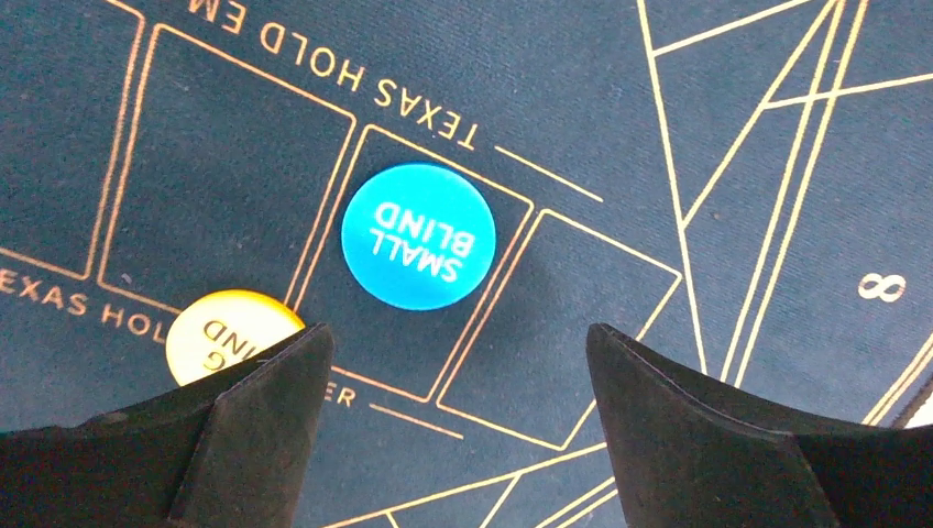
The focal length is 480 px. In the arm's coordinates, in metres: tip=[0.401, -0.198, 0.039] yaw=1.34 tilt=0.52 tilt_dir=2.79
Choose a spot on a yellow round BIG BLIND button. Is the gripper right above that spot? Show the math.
Yellow round BIG BLIND button: pixel (234, 321)
Going straight down, the gripper lands at: (459, 305)
Gap right in the picture ≈ -0.078 m
Gap up in the picture ≈ -0.005 m
Picture right, in the arm's axes = (cos(yaw), sin(yaw)) = (cos(1.34), sin(1.34)) = (0.229, 0.973)
Picture up, in the arm's axes = (-sin(yaw), cos(yaw)) = (-0.973, 0.229)
Move = gap right × picture right + gap up × picture up = -0.078 × (0.229, 0.973) + (-0.005) × (-0.973, 0.229) = (-0.013, -0.077) m
Goal = tip + move = (0.401, -0.198) + (-0.013, -0.077) = (0.388, -0.275) m
Length of the move = √((-0.013)² + (-0.077)²) = 0.078 m
Lined up (within 0.02 m)? 0.078 ≥ 0.02, so no
